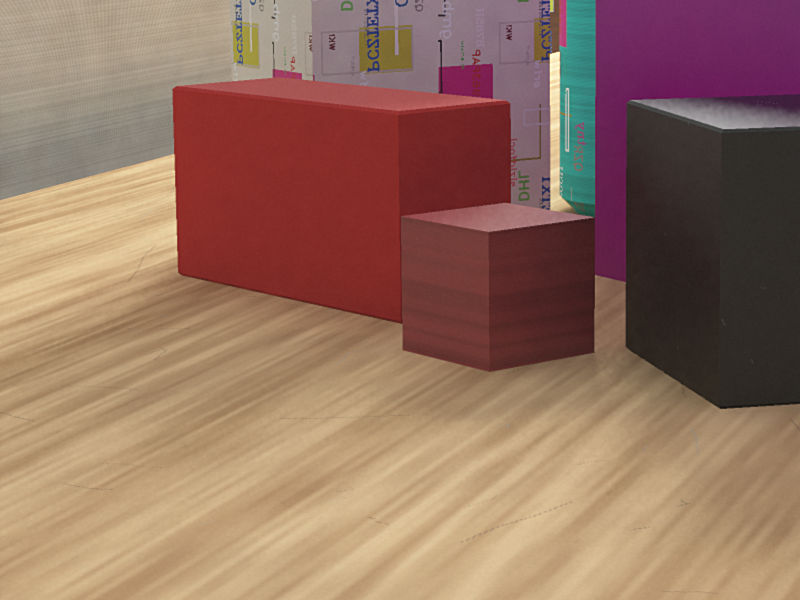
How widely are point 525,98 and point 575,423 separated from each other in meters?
0.287

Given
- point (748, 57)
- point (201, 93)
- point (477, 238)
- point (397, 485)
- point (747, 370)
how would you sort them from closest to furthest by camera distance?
1. point (397, 485)
2. point (747, 370)
3. point (477, 238)
4. point (748, 57)
5. point (201, 93)

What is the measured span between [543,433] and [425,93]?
7.63 inches

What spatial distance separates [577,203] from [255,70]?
0.134 meters

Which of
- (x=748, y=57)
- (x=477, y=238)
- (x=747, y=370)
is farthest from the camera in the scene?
(x=748, y=57)

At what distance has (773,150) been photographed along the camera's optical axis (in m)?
0.554

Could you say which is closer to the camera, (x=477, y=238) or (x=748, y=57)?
(x=477, y=238)

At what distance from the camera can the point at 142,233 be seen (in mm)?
844

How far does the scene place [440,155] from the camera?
2.206ft

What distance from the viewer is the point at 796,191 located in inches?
21.92

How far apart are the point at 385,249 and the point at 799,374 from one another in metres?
0.150

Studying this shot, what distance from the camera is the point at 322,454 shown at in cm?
52.6

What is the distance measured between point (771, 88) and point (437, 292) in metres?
0.121

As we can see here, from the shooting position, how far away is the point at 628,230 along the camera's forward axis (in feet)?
2.050

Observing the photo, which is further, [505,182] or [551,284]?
[505,182]

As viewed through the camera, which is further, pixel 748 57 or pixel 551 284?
pixel 748 57

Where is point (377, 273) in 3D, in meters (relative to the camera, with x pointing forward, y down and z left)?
(0.677, -0.008, 0.006)

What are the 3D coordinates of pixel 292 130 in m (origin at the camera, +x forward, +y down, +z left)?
(0.699, -0.050, 0.032)

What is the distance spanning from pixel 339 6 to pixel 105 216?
0.509 ft

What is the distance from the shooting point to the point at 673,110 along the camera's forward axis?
593 mm

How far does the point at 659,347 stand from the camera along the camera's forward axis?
0.604m

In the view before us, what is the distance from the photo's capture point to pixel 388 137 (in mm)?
665

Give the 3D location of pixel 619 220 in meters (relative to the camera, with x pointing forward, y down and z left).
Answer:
(0.733, -0.025, -0.068)
